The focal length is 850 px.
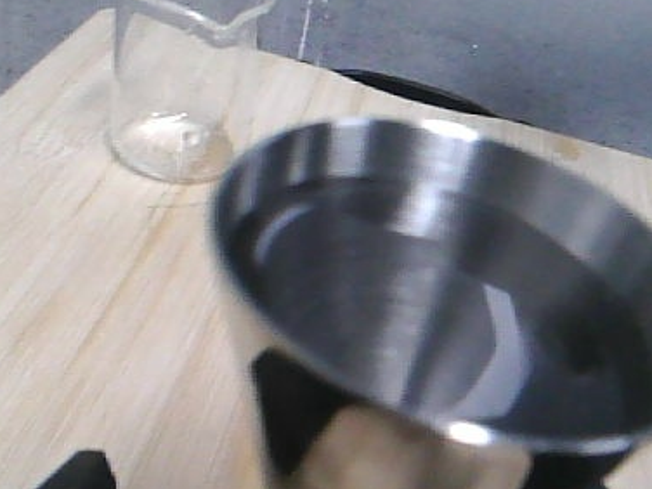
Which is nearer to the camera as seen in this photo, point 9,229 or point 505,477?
point 505,477

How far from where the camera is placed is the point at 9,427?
19.2 centimetres

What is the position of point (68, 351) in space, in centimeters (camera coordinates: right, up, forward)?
(-6.4, -2.7, 21.3)

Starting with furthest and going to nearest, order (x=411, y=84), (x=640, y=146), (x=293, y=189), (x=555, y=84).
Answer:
1. (x=555, y=84)
2. (x=640, y=146)
3. (x=411, y=84)
4. (x=293, y=189)

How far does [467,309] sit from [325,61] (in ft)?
1.114

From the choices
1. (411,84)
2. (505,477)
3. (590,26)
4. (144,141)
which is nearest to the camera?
(505,477)

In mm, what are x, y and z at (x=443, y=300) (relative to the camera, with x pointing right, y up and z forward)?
(13, -6, 97)

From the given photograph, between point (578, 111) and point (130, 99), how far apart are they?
255 mm

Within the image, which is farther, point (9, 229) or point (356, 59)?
point (356, 59)

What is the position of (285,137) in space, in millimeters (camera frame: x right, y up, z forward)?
(-4, 11, 88)

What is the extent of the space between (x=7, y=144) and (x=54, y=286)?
70 millimetres

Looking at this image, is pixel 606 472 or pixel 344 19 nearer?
pixel 606 472

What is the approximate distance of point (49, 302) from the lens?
225 mm

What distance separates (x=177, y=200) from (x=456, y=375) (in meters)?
0.193

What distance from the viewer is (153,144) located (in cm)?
27.6

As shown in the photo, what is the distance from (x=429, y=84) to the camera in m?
0.426

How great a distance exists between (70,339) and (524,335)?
152 millimetres

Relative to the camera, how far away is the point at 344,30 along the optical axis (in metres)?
0.456

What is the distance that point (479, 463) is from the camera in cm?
6.5

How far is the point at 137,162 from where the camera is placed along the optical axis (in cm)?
27.9

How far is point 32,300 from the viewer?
22.4 centimetres

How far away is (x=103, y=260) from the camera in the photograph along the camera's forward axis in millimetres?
243
